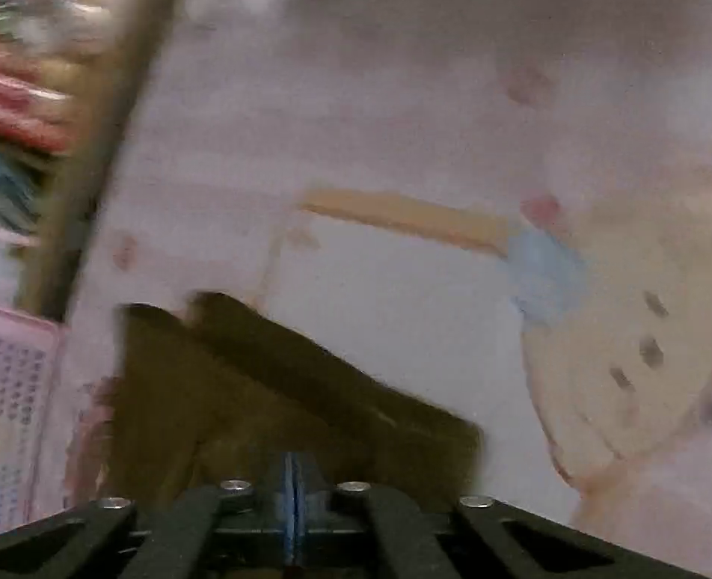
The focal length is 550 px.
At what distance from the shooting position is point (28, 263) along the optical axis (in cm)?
53.0

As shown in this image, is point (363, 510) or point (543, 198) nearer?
point (363, 510)

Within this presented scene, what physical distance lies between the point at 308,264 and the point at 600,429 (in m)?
0.158

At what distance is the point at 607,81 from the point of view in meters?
0.176

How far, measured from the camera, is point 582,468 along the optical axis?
0.154 metres

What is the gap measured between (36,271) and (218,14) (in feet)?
1.059

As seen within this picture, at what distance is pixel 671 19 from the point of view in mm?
160

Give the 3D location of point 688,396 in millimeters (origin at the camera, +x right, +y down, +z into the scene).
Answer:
(96, 28, 137)

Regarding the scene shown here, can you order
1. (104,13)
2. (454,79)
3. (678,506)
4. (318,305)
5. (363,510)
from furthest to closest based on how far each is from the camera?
(104,13) → (318,305) → (454,79) → (678,506) → (363,510)

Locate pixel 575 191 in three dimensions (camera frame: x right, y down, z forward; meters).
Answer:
(0.075, -0.033, 0.178)

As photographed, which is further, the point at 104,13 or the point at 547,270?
the point at 104,13

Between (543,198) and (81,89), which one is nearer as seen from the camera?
(543,198)

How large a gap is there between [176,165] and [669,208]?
0.353 m

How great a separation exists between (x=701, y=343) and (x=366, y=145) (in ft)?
0.564

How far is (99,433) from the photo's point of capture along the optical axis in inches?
15.82

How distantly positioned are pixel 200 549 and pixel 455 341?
0.142 metres

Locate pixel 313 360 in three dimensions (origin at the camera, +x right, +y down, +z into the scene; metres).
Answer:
(-0.018, 0.031, 0.243)

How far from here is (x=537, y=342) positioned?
176 millimetres

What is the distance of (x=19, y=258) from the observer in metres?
0.527

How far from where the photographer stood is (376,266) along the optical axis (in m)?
0.235

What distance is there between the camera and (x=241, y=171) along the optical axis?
1.095 feet

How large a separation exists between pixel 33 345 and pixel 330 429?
1.385ft

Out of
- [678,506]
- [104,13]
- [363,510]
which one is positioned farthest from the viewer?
[104,13]
